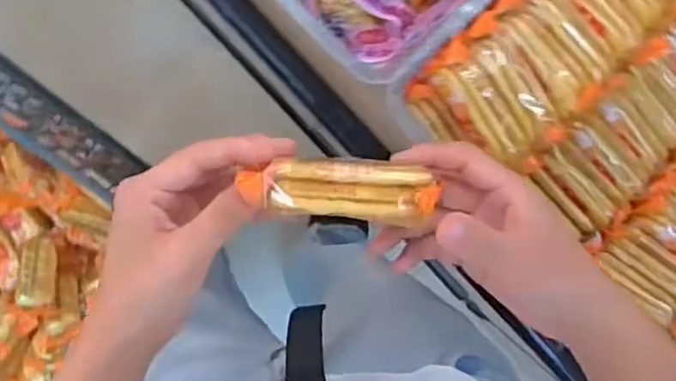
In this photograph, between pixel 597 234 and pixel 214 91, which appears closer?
pixel 597 234

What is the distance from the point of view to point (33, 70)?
1.218 metres

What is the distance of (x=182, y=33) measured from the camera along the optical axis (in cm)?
114.2

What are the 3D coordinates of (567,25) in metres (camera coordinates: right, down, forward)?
(0.152, -0.109, 0.443)

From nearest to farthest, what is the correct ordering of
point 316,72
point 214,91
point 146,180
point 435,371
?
point 146,180
point 435,371
point 316,72
point 214,91

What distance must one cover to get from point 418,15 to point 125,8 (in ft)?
2.656

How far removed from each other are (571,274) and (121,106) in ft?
3.372

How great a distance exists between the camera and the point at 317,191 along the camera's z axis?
31.6 cm

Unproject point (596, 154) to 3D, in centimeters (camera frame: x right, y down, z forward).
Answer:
(18.7, -2.6, 48.4)

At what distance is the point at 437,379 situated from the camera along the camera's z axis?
0.416m

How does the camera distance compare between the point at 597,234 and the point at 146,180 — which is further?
the point at 597,234

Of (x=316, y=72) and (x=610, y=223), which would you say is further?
(x=316, y=72)

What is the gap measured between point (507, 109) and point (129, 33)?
891 mm

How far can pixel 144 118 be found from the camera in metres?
1.201

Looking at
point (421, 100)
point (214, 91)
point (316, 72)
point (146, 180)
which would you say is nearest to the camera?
point (146, 180)

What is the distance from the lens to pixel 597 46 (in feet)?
1.458

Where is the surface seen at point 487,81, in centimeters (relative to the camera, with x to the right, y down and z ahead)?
(9.6, -7.0, 42.9)

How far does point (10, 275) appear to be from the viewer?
752 millimetres

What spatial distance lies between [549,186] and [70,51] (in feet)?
3.219

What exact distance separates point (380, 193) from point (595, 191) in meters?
0.241

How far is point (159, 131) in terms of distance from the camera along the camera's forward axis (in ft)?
3.952

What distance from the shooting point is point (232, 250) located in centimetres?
124.1

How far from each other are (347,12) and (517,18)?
115mm
